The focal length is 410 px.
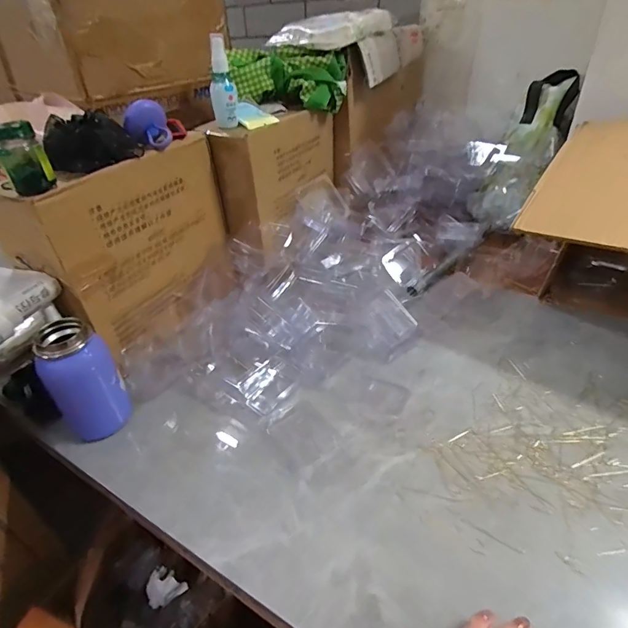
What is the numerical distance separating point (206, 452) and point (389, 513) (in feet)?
0.71

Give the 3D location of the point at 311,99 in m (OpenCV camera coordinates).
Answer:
(-0.004, -0.378, 0.728)

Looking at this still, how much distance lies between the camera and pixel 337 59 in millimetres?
724

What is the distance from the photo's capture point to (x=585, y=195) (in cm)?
55.7

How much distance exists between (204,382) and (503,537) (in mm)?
389

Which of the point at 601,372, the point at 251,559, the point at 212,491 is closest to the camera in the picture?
the point at 251,559

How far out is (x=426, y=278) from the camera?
73.4 centimetres

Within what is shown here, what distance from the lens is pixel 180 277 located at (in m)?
0.66

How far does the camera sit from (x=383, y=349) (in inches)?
23.89

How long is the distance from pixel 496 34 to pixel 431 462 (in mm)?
945

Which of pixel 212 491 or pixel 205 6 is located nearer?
pixel 212 491

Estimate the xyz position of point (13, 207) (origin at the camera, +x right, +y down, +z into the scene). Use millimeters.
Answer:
(-318, -113, 438)

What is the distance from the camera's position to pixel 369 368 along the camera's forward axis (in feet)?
1.92

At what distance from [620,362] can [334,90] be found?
0.63 m

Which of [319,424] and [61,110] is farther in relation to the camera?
[61,110]

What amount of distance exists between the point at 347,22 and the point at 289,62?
113mm

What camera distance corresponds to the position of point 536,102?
0.85 meters

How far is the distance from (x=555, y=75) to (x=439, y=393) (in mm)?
772

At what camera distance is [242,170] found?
0.66m

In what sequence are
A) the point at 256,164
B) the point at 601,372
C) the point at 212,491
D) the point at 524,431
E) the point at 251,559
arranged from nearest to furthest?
the point at 251,559, the point at 212,491, the point at 524,431, the point at 601,372, the point at 256,164

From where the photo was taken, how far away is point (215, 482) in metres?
0.45

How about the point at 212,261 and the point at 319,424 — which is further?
the point at 212,261

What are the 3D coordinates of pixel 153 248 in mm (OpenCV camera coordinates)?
(-231, -94, 594)
